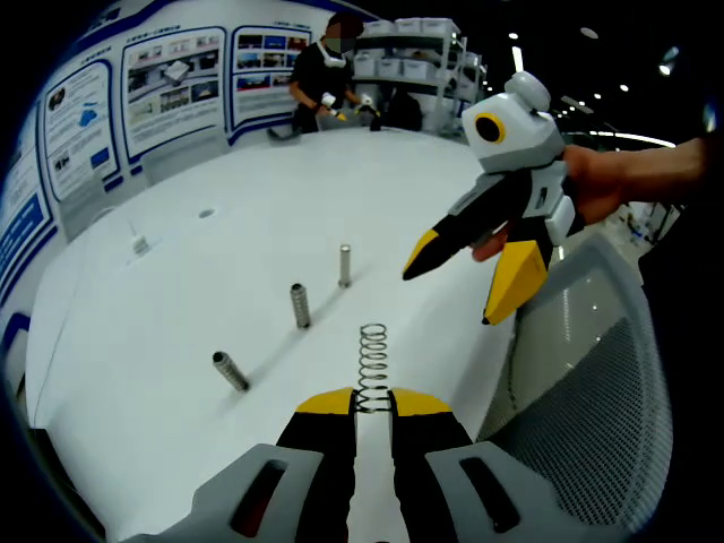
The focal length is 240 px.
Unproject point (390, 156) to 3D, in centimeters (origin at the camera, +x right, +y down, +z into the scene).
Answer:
(9.2, -45.5, 82.2)

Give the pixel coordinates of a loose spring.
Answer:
(372, 360)

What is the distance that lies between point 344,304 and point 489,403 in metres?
0.198

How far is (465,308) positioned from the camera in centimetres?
29.0

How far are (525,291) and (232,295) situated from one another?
308mm

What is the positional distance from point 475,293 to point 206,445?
0.367 m

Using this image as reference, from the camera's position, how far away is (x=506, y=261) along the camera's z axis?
0.377ft

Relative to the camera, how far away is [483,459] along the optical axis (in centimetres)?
4.6

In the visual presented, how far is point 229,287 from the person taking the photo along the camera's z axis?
11.23 inches

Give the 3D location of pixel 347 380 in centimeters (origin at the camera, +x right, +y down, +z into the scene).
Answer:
(-1.8, 9.8, 21.2)

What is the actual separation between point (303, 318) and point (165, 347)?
184mm

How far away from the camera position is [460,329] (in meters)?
0.265

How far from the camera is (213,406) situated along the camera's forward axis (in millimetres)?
171

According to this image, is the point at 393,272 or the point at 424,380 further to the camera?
the point at 393,272

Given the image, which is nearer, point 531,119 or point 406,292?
point 531,119

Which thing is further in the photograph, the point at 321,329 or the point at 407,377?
the point at 321,329

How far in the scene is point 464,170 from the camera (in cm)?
81.5

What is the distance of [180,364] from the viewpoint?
0.635 ft
